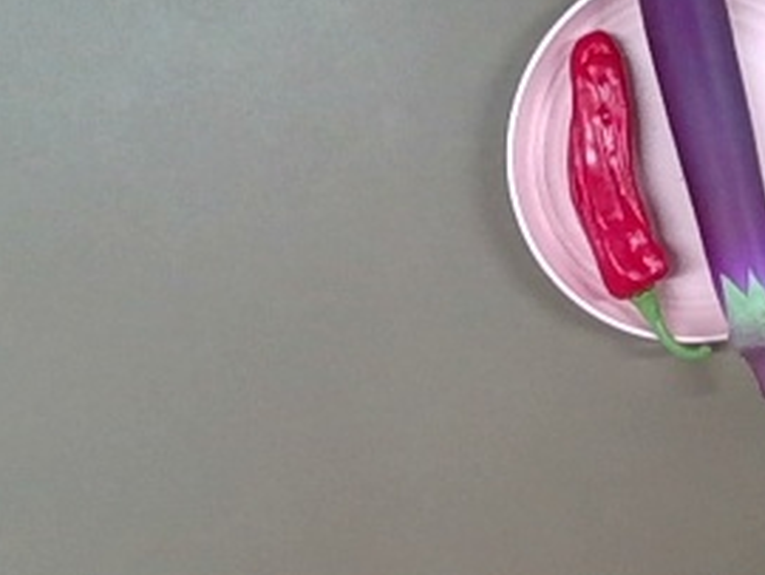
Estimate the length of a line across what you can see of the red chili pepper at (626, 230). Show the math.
Physical span: about 15.9 cm
Opposite edges: (574, 46), (657, 337)
Span in the image = sqrt((657 - 574)^2 + (337 - 46)^2) = 303 px
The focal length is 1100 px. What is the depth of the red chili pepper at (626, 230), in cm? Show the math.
Depth = focal length * physical span / span in the image = 1100 * 15.9 / 303 = 57.7 cm
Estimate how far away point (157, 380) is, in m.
0.643
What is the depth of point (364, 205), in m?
0.610
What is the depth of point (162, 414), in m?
0.649
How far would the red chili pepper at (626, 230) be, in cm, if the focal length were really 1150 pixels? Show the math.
Depth = focal length * physical span / span in the image = 1150 * 15.9 / 303 = 60.3 cm
